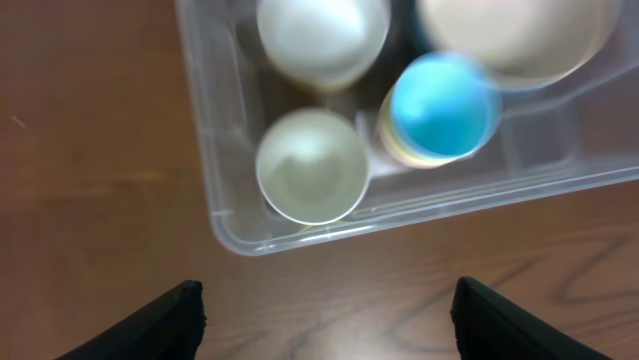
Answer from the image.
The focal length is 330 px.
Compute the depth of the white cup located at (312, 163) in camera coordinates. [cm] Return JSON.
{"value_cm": 22.0}
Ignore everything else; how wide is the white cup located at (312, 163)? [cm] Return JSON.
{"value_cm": 7.5}
